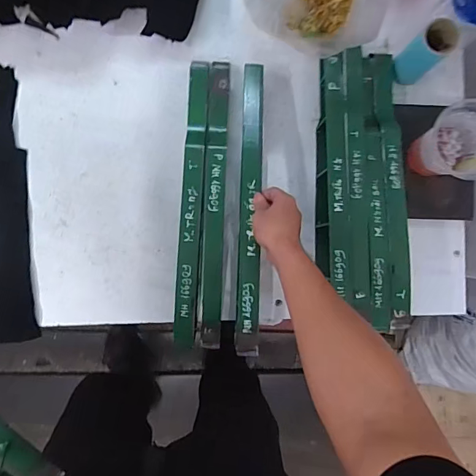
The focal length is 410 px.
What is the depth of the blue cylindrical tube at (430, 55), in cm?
67.0
